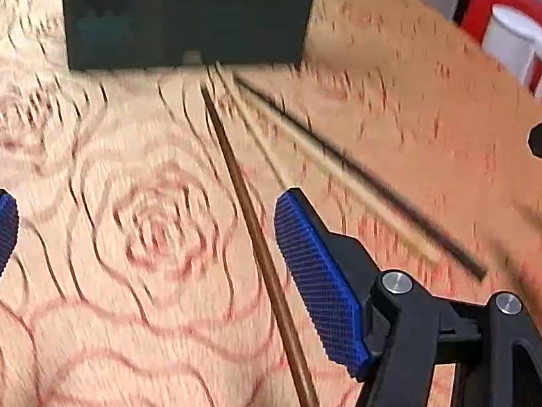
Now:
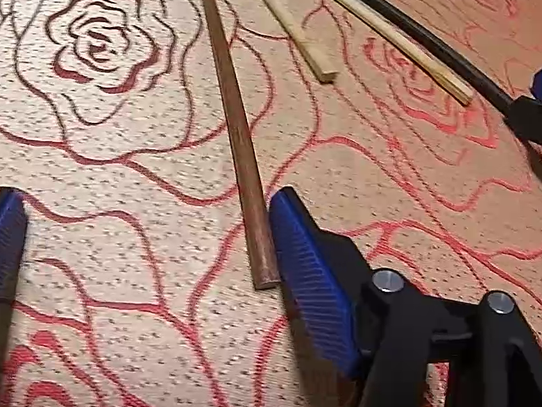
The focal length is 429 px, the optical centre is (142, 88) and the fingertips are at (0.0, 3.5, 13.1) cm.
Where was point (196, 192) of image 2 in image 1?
[239, 352]
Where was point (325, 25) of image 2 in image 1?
[330, 207]
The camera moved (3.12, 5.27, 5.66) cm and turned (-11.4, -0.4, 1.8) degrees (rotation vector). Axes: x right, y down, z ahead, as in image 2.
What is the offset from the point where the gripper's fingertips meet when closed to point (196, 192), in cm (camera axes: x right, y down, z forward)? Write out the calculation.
In image 1: (239, 352)
Lens distortion: too large to triangulate
Estimated depth ≈ 13.0 cm
Right of the camera = (x - centre x) * depth / focal length = (196 - 142) * 13.0 / 429 = 1.6 cm
Down from the camera = (y - centre y) * depth / focal length = (192 - 88) * 13.0 / 429 = 3.2 cm
From the fingertips = (right, down, depth) - fingertips = (1.6, 3.2, 13.0) - (0.0, 3.5, 13.1) = (1.6, -0.3, -0.1) cm
Between the fingers? yes
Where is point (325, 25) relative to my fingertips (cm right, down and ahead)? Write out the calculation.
In image 1: (330, 207)
Lens distortion: too large to triangulate
Estimated depth ≈ 19.0 cm
Right of the camera ≈ 8.7 cm
Down from the camera ≈ -3.0 cm
From the fingertips = (right, down, depth) - fingertips = (8.7, -3.0, 19.0) - (0.0, 3.5, 13.1) = (8.7, -6.5, 5.9) cm
Between the fingers? no
